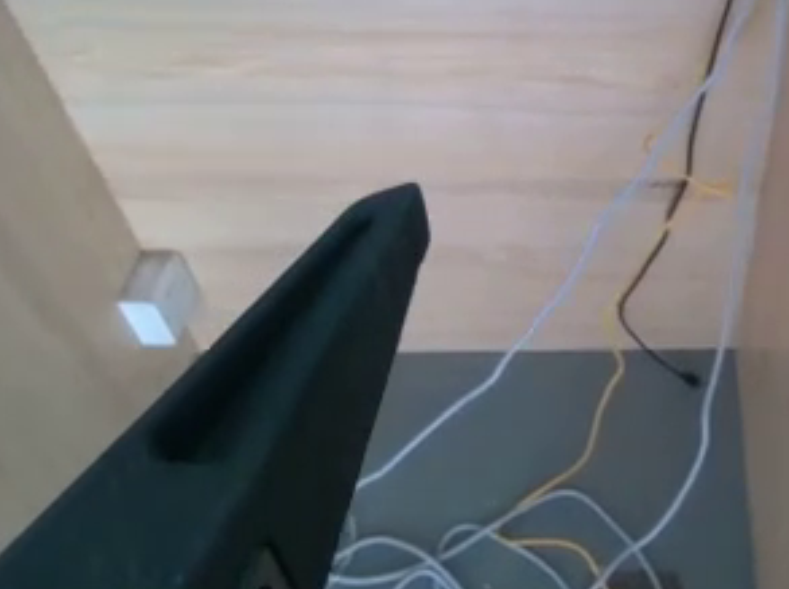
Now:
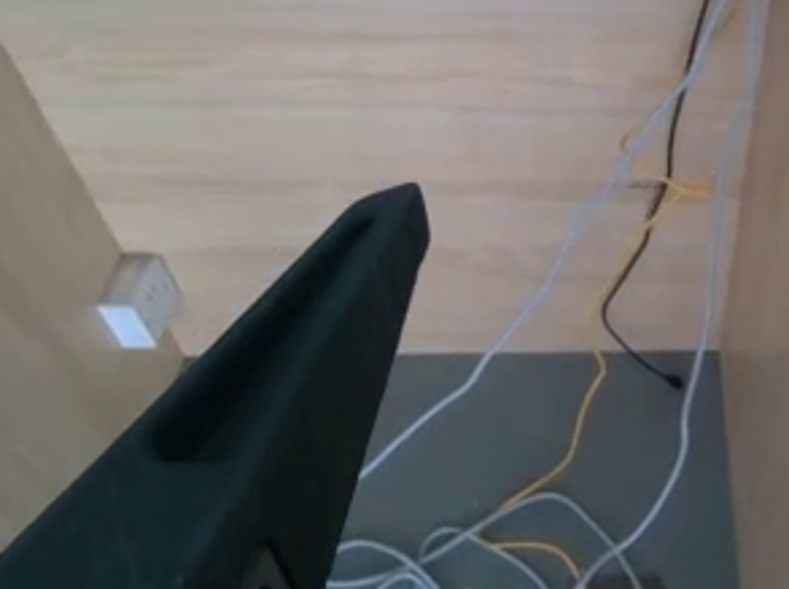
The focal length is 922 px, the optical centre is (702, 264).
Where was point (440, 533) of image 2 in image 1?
[459, 530]
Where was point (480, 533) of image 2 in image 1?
[499, 531]
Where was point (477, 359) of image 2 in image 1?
[499, 357]
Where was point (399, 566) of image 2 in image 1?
[419, 562]
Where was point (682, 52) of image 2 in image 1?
[705, 50]
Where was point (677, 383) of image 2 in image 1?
[694, 381]
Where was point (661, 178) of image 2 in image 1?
[681, 177]
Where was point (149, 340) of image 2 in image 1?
[169, 336]
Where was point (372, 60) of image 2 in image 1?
[396, 58]
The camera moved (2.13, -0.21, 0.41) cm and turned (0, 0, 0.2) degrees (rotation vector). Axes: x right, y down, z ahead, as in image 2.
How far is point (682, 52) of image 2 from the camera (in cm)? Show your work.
Same point in image 1: (705, 50)
Lens distortion: small
With the camera's turn undone = (705, 50) rotated by (0, 0, -0.2) degrees = (704, 50)
Shift in x = 704 - 682 = 22 px
Pixels from centre = 704 - 702 = 2 px
Depth = (focal length * move right - pixels from centre * move ahead) / shift = (922 * 2.13 - 2 * 0.41) / 22 = (1963.86 - 0.82) / 22 = 1963.04 / 22 = 89.2 cm
